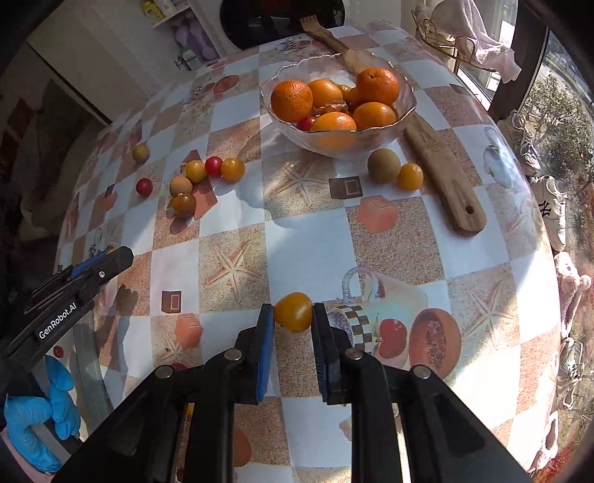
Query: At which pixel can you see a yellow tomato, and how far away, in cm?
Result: [410, 176], 14.4 cm
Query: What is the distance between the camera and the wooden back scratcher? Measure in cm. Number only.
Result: 14.3
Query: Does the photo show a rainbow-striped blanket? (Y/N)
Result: N
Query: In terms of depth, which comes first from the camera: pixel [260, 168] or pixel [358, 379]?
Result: pixel [358, 379]
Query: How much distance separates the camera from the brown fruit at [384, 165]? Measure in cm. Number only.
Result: 14.5
